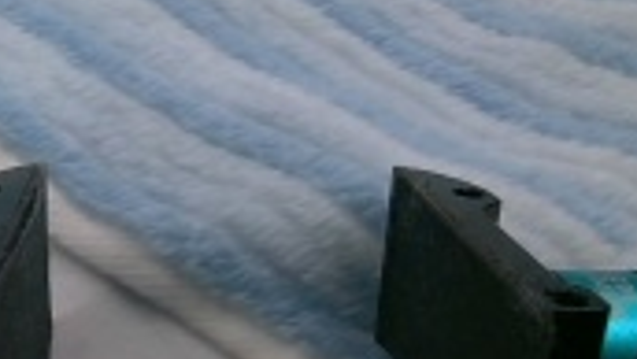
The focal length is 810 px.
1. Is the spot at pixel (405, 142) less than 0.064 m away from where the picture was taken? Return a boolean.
False
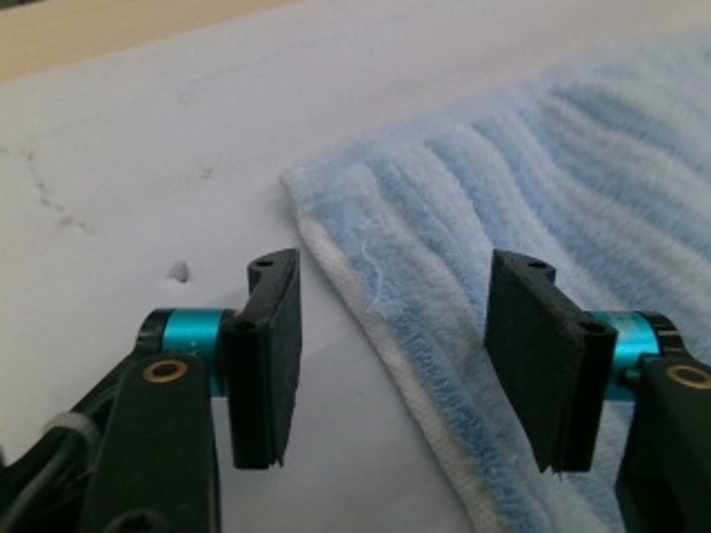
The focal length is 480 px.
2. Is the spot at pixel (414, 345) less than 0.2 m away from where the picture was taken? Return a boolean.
True
